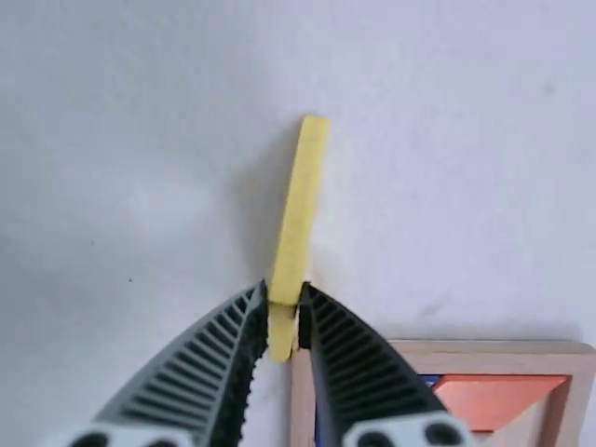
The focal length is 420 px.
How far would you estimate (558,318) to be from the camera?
0.165 m

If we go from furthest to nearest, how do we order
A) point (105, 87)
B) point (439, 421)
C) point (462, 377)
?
point (462, 377) > point (105, 87) > point (439, 421)

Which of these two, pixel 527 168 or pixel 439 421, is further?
pixel 527 168

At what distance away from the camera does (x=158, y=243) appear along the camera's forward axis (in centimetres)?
15.2

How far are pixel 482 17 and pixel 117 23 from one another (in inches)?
4.50

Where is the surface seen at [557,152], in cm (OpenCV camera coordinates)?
(9.0, -2.5, 14.6)

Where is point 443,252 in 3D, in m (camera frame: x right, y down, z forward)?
(0.054, 0.010, 0.156)

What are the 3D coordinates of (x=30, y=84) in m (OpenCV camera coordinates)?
(-0.086, -0.045, 0.136)

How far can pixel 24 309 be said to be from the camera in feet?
0.517

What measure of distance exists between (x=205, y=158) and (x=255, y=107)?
0.96 inches

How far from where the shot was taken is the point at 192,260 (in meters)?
0.154

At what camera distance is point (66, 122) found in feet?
0.457

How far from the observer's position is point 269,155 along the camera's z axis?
14.4 cm

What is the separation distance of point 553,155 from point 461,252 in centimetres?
4.5

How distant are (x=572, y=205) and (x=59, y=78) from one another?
180 millimetres

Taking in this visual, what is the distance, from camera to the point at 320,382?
93 millimetres

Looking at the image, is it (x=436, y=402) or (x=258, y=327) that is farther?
(x=258, y=327)

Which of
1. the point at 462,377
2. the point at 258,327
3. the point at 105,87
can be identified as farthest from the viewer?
the point at 462,377

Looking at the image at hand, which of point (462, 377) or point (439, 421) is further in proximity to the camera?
point (462, 377)

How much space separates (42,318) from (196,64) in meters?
0.110

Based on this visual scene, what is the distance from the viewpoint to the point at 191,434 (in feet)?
0.248

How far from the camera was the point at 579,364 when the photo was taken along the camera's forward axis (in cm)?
16.9
